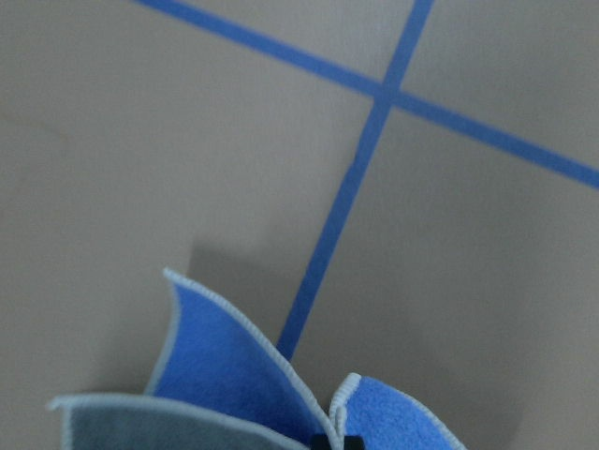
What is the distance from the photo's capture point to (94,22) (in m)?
0.247

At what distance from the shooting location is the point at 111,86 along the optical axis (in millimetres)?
244

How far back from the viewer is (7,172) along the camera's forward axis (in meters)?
0.239

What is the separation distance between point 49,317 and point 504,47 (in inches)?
11.60

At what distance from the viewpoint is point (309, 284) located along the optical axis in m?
0.235

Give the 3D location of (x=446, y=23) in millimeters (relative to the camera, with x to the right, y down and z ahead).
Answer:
(84, -115, 248)

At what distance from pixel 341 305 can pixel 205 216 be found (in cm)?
8.9

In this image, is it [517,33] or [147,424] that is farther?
[517,33]

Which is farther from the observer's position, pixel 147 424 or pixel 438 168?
pixel 438 168

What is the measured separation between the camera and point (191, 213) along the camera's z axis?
23.8 centimetres

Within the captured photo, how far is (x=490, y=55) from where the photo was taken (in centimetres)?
24.7

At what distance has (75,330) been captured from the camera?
232 millimetres

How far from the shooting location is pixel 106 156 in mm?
241

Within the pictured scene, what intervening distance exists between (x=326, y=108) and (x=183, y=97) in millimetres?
80

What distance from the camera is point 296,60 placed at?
0.246m

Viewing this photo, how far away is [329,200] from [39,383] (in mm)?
184

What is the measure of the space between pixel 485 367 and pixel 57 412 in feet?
0.751

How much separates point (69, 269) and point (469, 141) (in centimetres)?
23.1

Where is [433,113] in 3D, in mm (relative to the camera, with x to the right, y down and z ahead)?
(75, -62, 244)

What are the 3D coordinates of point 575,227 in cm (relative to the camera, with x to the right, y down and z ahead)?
(15.2, 0.2, 23.9)
